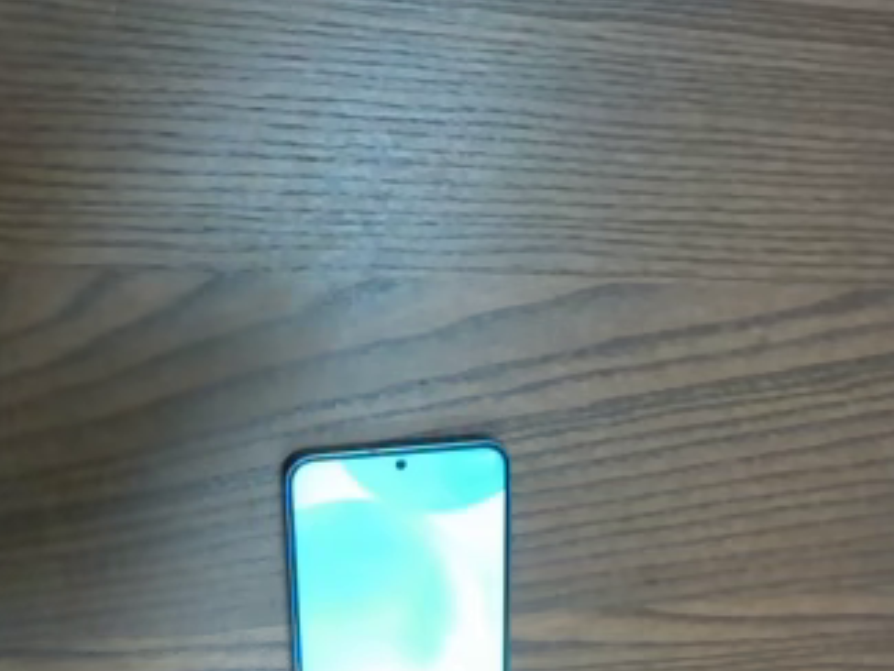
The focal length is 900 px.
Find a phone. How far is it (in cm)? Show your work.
Pixel: (394, 507)
Endpoints: (296, 661), (508, 649)
Apparent size = sqrt((508 - 296)^2 + (661 - 649)^2) = 212 px
Actual size ≈ 7.4 cm
Distance = focal length * actual size / apparent size = 900 * 7.4 / 212 = 31.4 cm
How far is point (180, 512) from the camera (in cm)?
28.8
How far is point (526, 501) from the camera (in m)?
0.31
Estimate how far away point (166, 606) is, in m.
0.29
